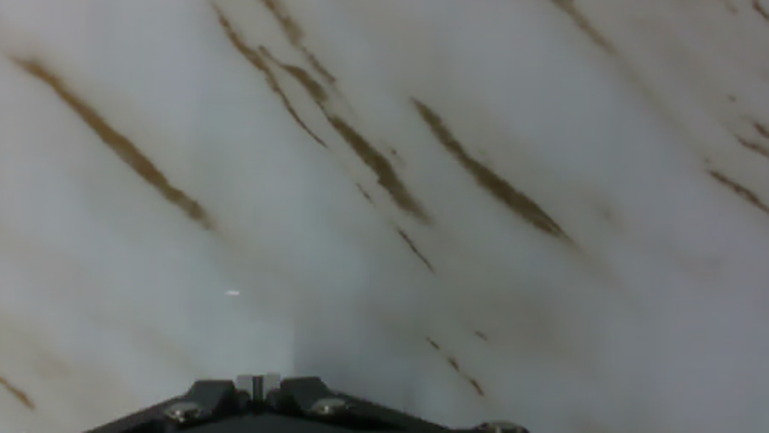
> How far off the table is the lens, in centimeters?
27.1 centimetres
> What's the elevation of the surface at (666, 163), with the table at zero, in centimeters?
0.0 centimetres
